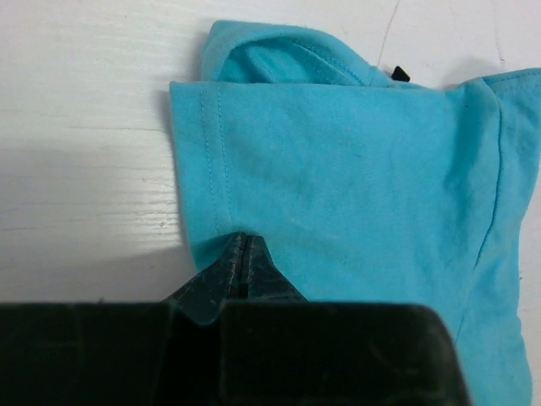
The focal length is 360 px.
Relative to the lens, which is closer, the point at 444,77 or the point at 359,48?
the point at 359,48

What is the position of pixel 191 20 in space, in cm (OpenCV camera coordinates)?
(-3.2, -7.4, 14.6)

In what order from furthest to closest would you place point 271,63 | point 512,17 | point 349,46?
point 512,17
point 349,46
point 271,63

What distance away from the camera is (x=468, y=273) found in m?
0.20

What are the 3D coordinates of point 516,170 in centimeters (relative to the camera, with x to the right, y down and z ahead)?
(14.3, -1.9, 21.2)

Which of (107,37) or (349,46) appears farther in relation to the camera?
(349,46)

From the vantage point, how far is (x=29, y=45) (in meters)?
0.12

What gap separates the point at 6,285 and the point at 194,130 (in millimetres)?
83

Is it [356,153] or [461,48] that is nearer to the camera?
[356,153]

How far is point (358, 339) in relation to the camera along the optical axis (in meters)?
0.03

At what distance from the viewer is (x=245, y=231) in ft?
0.49

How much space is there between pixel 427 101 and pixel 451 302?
0.360 feet

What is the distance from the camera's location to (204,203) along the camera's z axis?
142 mm

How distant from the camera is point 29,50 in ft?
0.40

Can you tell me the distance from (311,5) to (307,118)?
60mm

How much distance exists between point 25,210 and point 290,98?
108mm

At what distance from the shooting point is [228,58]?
15.0 centimetres

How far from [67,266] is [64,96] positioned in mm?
60

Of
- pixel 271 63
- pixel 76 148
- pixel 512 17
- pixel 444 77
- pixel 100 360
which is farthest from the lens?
pixel 512 17

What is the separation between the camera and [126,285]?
133 mm

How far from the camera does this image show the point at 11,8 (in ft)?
0.39

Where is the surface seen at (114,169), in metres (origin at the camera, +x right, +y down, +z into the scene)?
(-0.058, -0.012, 0.132)

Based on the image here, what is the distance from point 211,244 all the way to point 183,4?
0.10 meters
